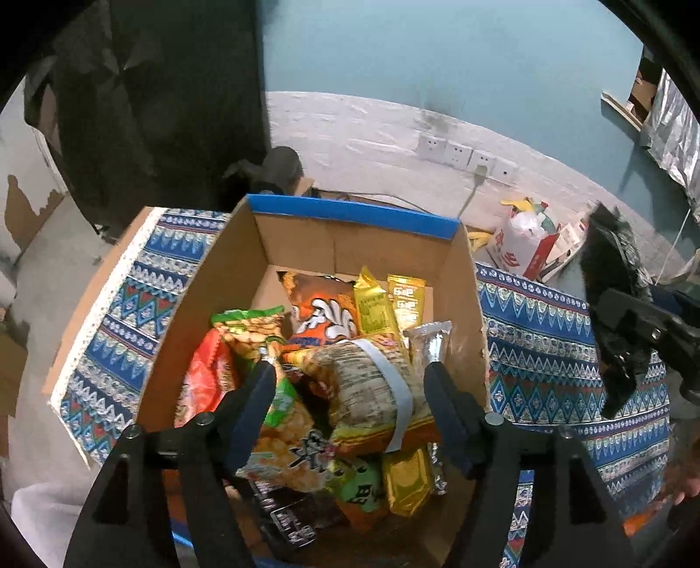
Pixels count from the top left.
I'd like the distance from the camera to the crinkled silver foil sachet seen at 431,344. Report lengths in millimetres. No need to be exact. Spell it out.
two hundred twenty-three millimetres

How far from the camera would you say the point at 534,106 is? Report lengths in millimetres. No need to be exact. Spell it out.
four hundred seventy-seven millimetres

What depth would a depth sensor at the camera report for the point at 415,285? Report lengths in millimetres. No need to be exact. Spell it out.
two hundred ninety-nine millimetres

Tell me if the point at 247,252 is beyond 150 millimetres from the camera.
yes

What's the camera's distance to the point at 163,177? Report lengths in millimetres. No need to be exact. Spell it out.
four hundred forty-four millimetres

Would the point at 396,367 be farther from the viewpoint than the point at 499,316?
no

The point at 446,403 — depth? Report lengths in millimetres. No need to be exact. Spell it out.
eighty-five millimetres

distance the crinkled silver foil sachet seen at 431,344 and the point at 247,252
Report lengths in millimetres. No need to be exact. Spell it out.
two hundred thirteen millimetres

